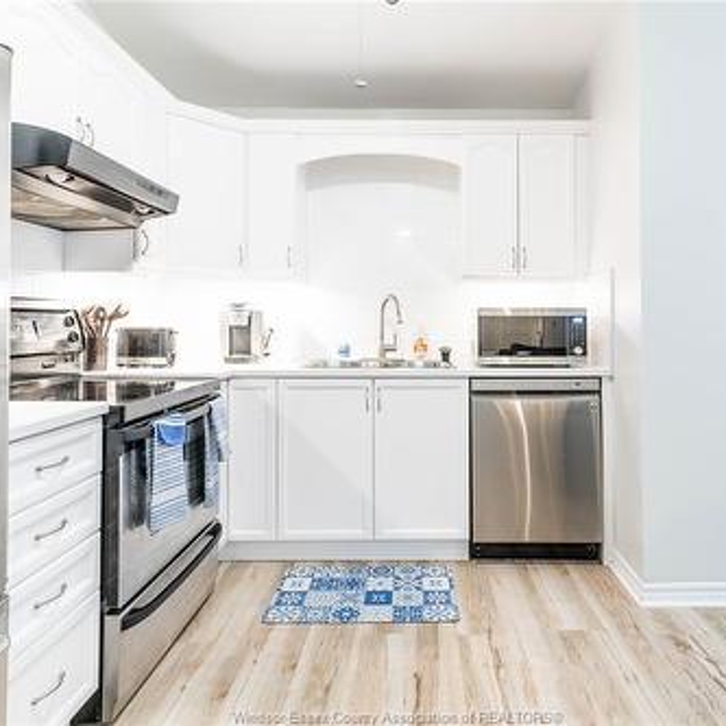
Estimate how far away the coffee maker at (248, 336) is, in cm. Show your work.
Edge pixels: (246, 303), (246, 363)
True size ≈ 35.1 cm
Size in the image = 363 − 303 = 60 px
Focal length ≈ 600 px
Depth = focal length × true size / size in the image = 600 × 35.1 / 60 = 351.0 cm
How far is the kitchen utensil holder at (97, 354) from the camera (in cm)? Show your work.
Edge pixels: (95, 338), (95, 370)
True size ≈ 15.9 cm
Size in the image = 370 − 338 = 32 px
Depth = focal length × true size / size in the image = 600 × 15.9 / 32 = 298.1 cm
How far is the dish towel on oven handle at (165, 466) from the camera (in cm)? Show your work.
Edge pixels: (167, 415), (167, 527)
True size ≈ 37.1 cm
Size in the image = 527 − 415 = 112 px
Depth = focal length × true size / size in the image = 600 × 37.1 / 112 = 198.8 cm
